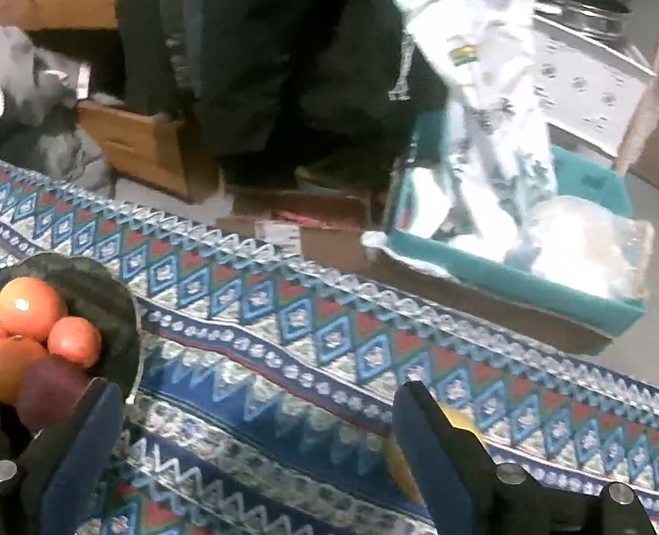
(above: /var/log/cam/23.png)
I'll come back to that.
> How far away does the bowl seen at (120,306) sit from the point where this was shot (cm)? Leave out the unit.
32.1
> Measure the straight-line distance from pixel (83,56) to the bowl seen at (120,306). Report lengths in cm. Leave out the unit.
86.3
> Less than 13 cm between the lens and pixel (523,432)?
No
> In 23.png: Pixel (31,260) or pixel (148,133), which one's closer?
pixel (31,260)
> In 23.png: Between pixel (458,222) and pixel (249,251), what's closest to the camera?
pixel (249,251)
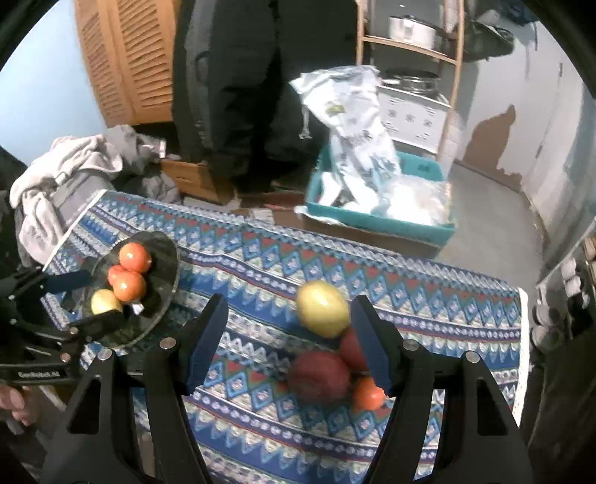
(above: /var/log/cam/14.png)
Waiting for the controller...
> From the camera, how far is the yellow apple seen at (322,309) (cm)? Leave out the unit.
27.2
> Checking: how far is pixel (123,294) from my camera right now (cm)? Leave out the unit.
31.2
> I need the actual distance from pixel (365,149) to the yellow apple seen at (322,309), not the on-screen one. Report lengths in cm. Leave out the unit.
39.4
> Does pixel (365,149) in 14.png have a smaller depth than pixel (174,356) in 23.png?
No
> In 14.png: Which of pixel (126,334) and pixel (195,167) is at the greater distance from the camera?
pixel (195,167)
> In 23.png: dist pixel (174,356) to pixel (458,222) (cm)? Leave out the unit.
37.5
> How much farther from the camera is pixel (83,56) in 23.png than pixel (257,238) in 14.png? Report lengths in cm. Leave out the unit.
43.5
